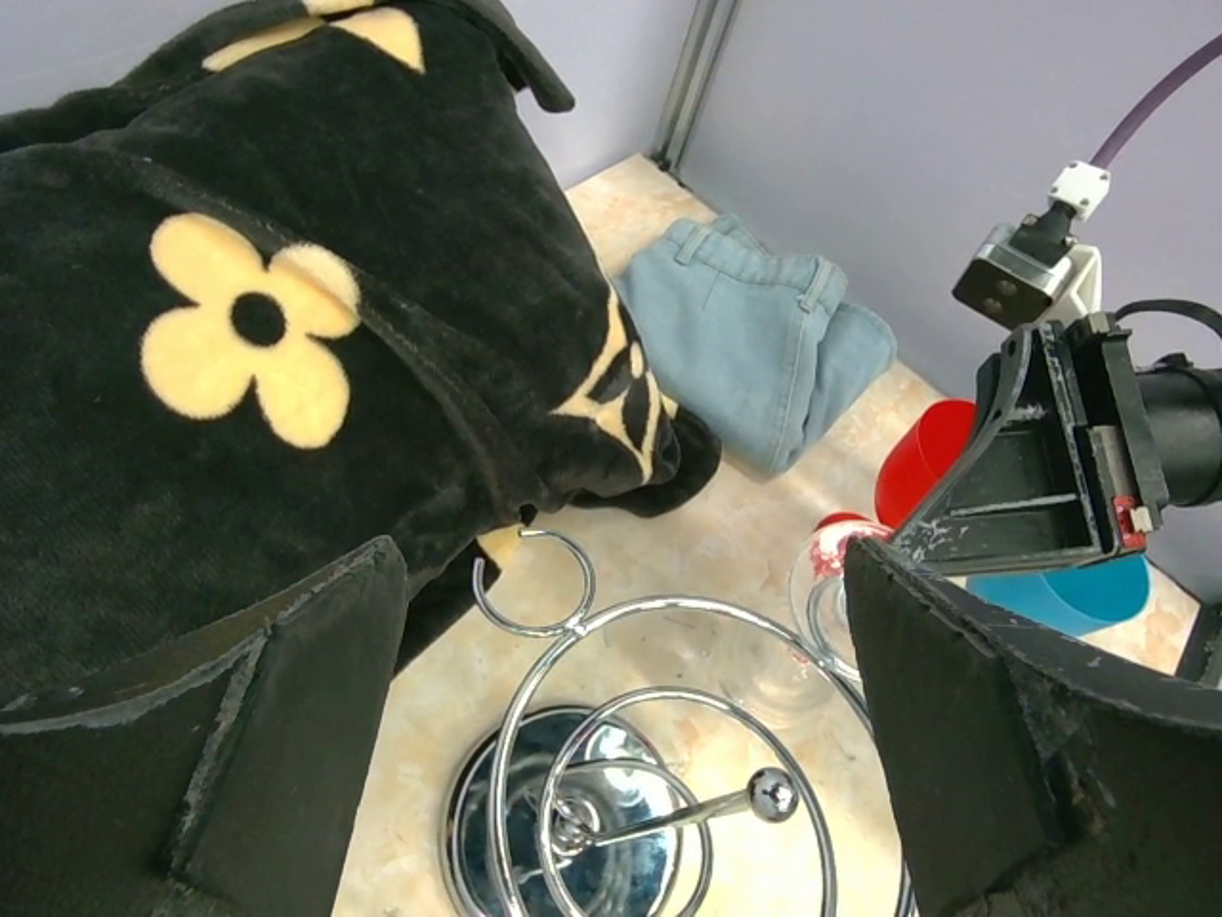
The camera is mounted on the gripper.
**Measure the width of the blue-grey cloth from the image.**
9.0 inches

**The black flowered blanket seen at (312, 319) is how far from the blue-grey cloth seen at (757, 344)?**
16.1 inches

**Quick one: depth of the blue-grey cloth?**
25.6 inches

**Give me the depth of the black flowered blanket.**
13.2 inches

